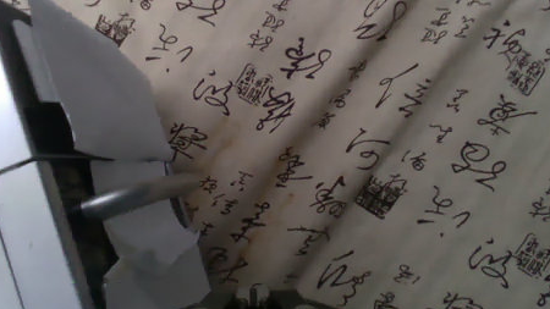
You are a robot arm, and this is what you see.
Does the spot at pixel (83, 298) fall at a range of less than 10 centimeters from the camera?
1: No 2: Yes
1: No
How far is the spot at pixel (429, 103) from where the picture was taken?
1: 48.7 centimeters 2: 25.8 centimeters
1: 48.7 centimeters
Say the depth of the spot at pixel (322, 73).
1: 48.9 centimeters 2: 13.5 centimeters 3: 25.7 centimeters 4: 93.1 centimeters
1: 48.9 centimeters
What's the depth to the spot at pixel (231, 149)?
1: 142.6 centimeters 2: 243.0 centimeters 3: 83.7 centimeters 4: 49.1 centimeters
4: 49.1 centimeters
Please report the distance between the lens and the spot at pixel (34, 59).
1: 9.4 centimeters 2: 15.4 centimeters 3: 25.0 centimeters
3: 25.0 centimeters
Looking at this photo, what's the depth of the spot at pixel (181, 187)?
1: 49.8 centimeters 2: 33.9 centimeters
2: 33.9 centimeters
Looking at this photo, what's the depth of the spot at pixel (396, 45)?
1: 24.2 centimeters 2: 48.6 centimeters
2: 48.6 centimeters
